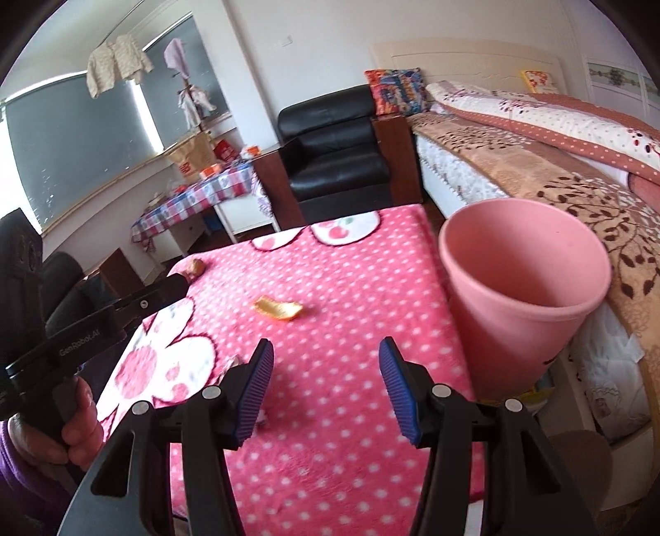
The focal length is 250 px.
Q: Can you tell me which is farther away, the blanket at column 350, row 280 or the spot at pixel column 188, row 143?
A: spot at pixel column 188, row 143
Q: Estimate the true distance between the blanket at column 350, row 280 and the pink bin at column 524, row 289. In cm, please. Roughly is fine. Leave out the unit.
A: 30
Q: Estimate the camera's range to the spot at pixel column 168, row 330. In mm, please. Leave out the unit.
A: 353
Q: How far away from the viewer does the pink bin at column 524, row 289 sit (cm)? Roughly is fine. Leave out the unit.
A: 33
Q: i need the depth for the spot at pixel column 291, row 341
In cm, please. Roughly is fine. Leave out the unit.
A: 27
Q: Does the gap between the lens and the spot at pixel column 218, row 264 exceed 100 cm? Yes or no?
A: no
